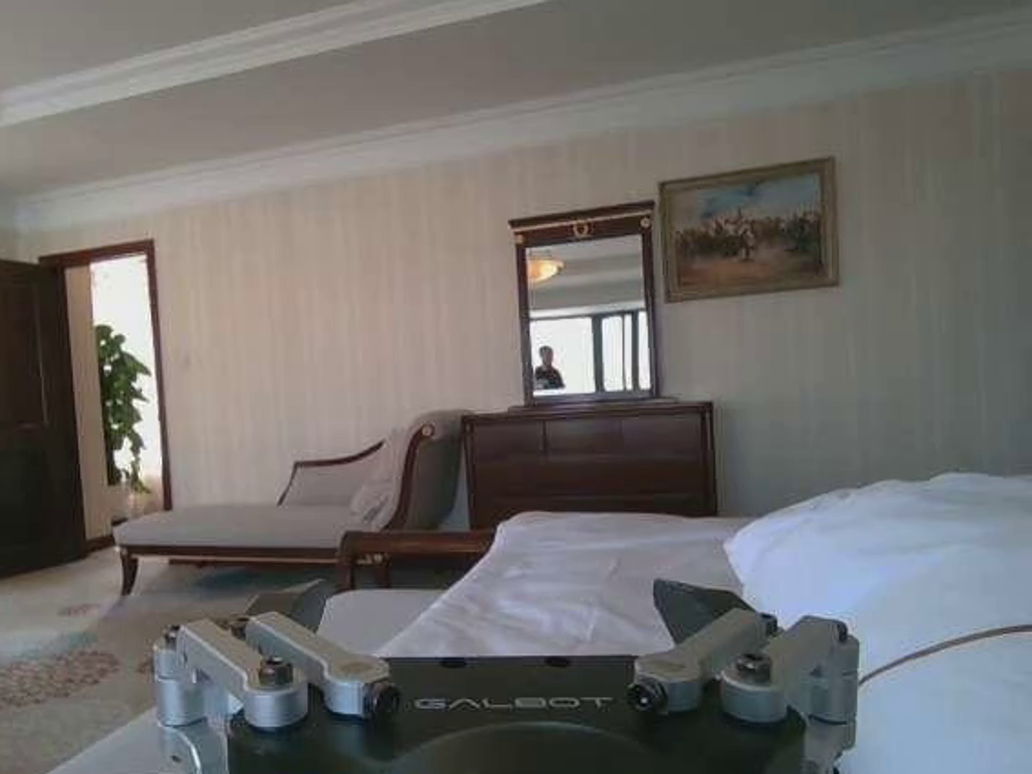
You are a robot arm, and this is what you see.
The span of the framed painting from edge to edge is 0.80 m.
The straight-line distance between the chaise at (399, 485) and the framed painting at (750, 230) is 2.12 m.
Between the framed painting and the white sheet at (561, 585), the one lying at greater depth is the framed painting.
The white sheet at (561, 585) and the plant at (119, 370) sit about 4.68 m from each other.
